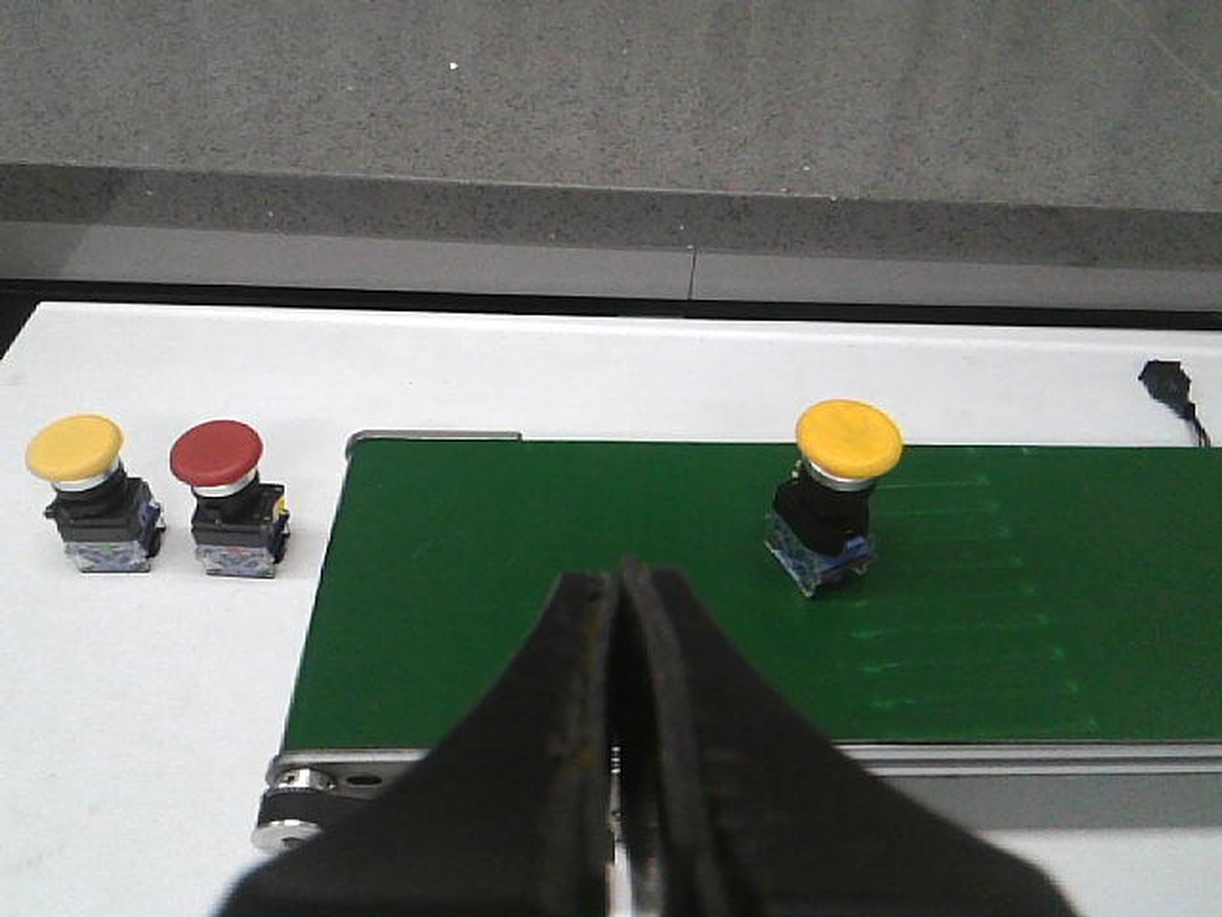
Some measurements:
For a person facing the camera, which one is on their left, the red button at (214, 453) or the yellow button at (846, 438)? the yellow button
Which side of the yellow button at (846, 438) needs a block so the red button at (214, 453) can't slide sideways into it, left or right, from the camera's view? left
